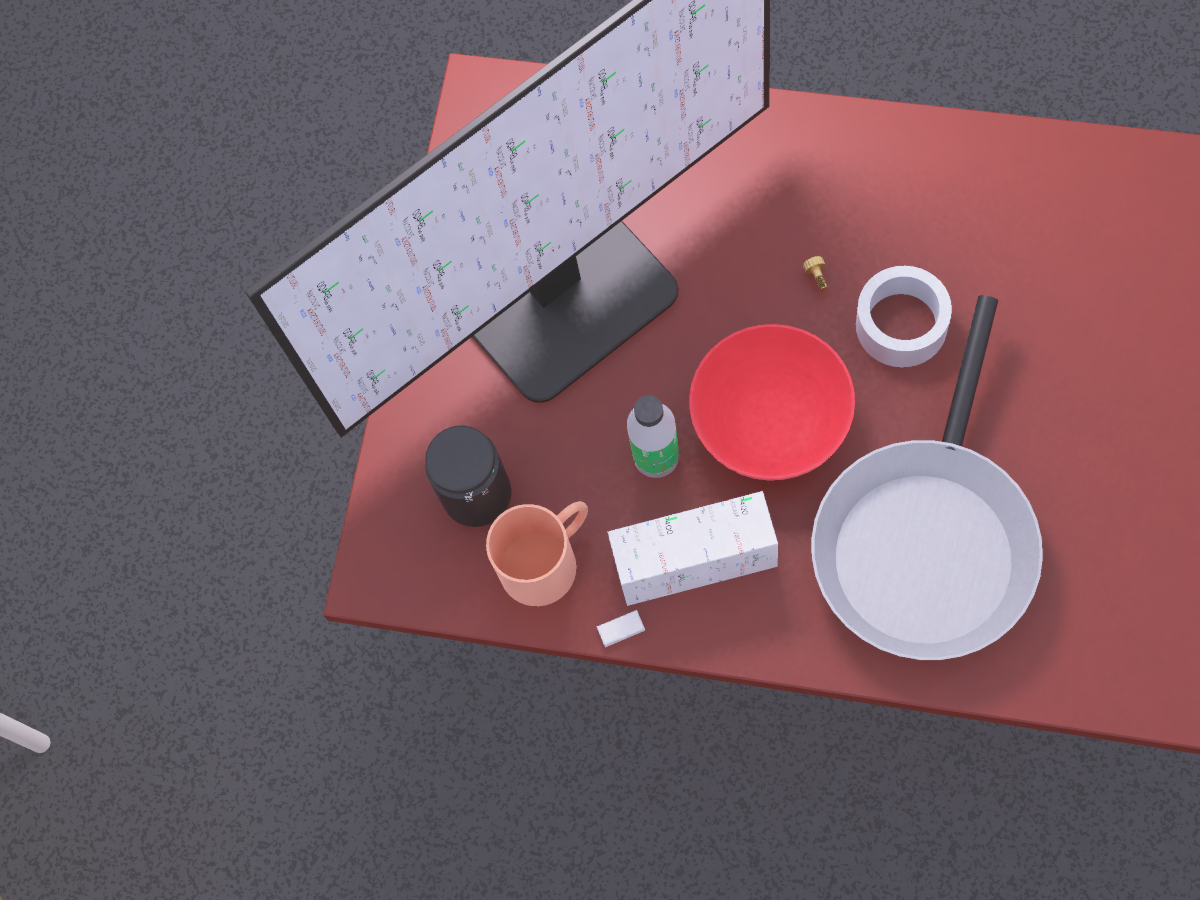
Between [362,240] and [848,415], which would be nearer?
[362,240]

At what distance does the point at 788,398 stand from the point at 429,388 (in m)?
0.405

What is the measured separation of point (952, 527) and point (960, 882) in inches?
29.89

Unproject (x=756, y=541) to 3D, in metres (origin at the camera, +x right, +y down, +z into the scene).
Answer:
(0.162, 0.095, 1.892)

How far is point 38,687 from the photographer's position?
271.7cm

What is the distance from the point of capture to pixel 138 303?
2.911 metres

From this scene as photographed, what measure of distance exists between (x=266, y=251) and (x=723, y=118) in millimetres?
1147

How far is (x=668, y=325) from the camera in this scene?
2075 millimetres

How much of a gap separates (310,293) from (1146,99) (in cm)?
169.6

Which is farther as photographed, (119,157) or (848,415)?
(119,157)

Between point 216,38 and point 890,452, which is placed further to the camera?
point 216,38

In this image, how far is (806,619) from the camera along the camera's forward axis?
1.951m

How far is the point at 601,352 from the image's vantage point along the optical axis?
206.1 cm

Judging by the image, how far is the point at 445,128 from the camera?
2.182m

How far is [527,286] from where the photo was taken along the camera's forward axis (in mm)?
1984

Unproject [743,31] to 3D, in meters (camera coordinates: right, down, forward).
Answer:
(0.146, -0.426, 1.860)

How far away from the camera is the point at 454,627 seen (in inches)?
77.99
